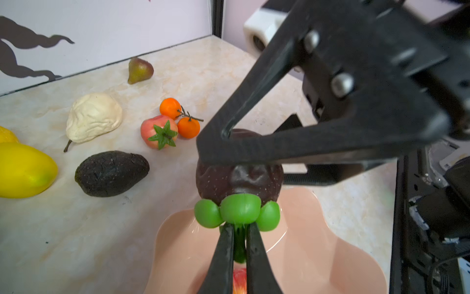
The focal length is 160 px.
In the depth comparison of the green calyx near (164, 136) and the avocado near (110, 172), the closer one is the avocado.
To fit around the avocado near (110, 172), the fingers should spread 6 cm.
